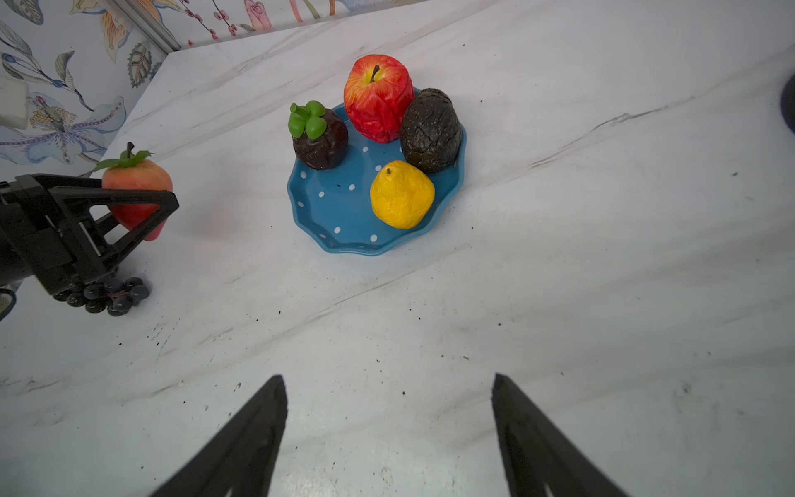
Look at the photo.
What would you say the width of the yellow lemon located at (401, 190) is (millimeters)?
52 millimeters
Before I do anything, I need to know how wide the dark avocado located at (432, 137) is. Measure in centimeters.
5.3 centimeters
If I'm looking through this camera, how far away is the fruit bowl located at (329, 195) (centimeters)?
31.4 centimeters
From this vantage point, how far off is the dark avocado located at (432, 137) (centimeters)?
23.6 centimeters
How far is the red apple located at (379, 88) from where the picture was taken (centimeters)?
25.9 centimeters
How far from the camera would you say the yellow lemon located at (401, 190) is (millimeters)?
228 millimeters
